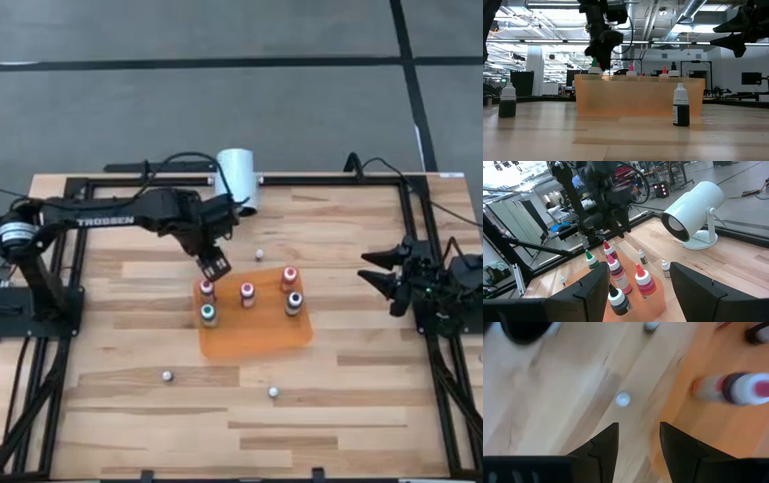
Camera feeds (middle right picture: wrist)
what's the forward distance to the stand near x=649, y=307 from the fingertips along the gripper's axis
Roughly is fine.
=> 12 cm
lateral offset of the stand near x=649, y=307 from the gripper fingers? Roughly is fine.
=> 3 cm right
